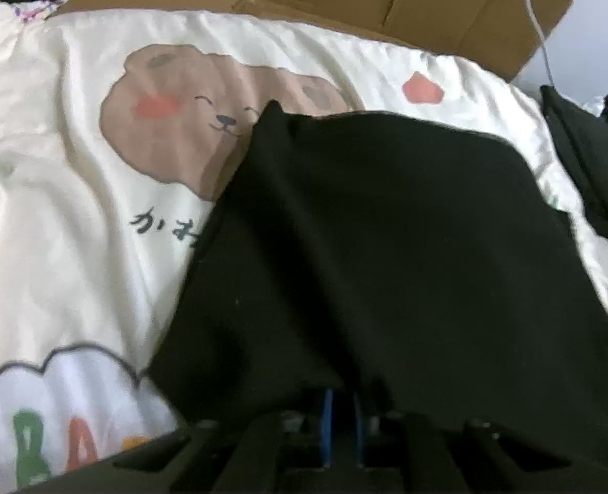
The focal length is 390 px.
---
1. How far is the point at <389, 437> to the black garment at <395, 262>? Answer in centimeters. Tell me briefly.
About 12.9 cm apart.
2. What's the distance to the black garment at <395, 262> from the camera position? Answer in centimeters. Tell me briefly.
Close to 20.7 cm.
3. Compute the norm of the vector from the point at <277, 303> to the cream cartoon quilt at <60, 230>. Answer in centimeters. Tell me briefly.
About 14.2 cm.
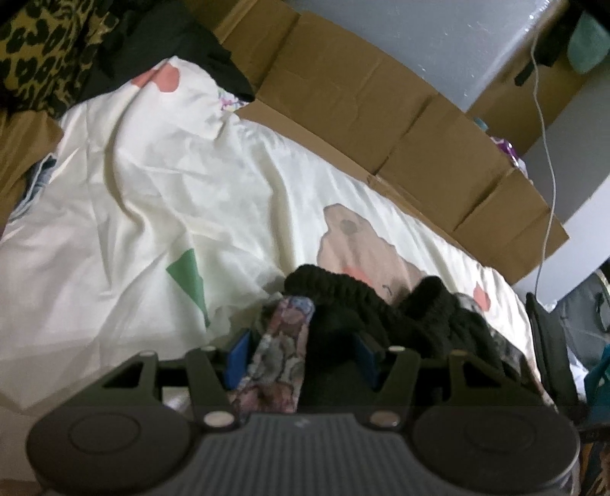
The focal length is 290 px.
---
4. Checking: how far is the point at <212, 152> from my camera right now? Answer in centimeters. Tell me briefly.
26.1 cm or so.
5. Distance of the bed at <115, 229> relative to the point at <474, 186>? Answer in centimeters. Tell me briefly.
Around 61.6 cm.
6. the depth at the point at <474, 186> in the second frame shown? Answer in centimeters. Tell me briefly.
Maybe 49.1 cm.
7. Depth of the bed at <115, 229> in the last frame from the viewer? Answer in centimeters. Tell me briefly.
Roughly 15.5 cm.
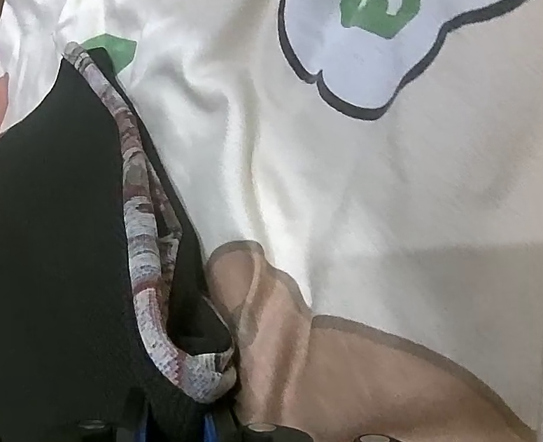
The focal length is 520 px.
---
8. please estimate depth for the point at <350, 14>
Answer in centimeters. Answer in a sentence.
That's 17.8 cm.
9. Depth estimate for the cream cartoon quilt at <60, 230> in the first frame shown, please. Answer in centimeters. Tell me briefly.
Looks like 19.9 cm.
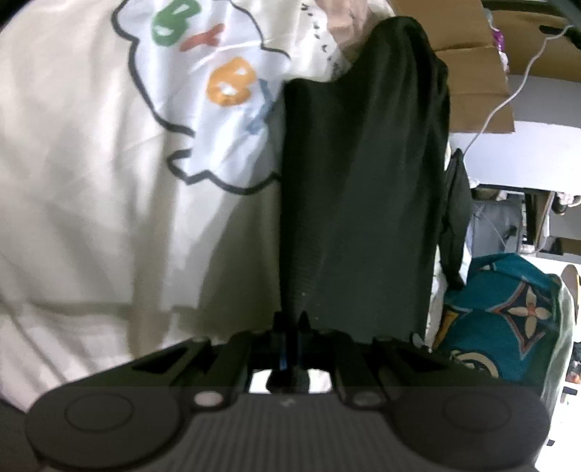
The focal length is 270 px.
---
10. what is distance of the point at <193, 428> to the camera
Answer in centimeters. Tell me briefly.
Roughly 4.9 cm from the viewpoint.
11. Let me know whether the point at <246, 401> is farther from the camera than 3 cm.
Yes
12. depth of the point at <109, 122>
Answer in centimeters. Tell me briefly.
10.1 cm.
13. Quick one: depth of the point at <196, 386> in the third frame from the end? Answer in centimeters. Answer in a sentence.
I'd say 7.3 cm.
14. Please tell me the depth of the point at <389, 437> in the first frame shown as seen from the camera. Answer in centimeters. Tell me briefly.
Depth: 8.8 cm.
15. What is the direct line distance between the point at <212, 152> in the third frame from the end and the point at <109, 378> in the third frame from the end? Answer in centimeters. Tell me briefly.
Somewhere around 24.7 cm.
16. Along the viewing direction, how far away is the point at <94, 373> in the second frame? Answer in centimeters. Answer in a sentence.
It's roughly 10.3 cm from the lens.
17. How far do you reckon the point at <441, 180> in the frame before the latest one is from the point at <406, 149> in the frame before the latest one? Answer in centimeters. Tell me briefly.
Somewhere around 1.4 cm.
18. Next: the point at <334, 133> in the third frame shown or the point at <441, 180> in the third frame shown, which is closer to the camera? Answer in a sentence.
The point at <441, 180> in the third frame shown is closest.
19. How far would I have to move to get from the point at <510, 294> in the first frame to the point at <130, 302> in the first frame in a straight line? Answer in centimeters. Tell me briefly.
Estimated: 21.8 cm.
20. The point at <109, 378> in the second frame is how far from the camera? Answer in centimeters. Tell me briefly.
7.1 cm, roughly.
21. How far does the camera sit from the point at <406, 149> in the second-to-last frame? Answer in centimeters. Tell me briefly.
Roughly 14.1 cm.
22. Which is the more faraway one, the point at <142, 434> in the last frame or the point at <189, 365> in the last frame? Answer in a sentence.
The point at <189, 365> in the last frame is more distant.
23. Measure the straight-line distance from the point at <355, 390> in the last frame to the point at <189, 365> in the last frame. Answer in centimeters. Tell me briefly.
5.2 cm or so.
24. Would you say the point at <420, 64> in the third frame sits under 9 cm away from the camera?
No
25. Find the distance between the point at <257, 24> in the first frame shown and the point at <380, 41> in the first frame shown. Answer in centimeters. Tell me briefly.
Around 20.0 cm, point to point.
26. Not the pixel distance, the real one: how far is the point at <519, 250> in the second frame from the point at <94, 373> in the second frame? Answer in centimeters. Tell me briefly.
About 72.4 cm.
